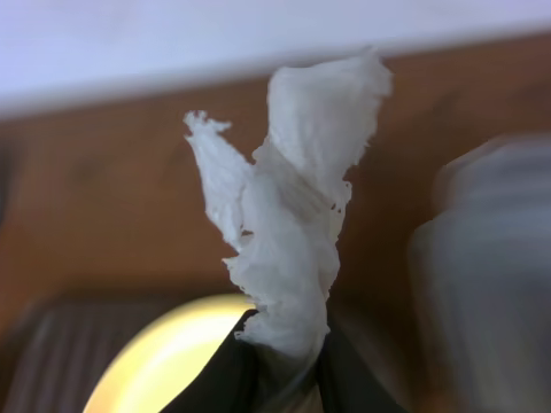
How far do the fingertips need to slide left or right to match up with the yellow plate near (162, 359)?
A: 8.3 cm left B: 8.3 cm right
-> A: 8.3 cm left
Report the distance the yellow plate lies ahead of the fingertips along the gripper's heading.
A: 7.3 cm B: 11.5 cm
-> B: 11.5 cm
